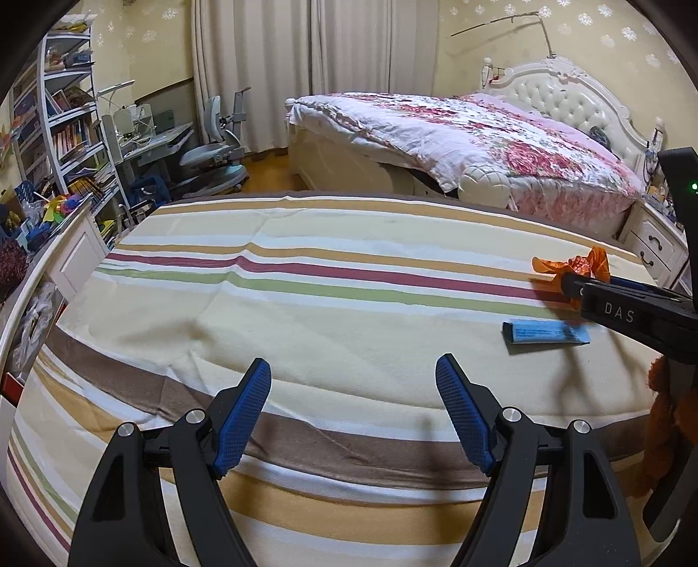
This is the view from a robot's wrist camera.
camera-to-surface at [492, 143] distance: 46.7 cm
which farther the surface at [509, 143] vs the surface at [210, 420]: the surface at [509, 143]
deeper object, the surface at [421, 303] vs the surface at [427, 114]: the surface at [427, 114]
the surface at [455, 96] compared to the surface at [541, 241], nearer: the surface at [541, 241]
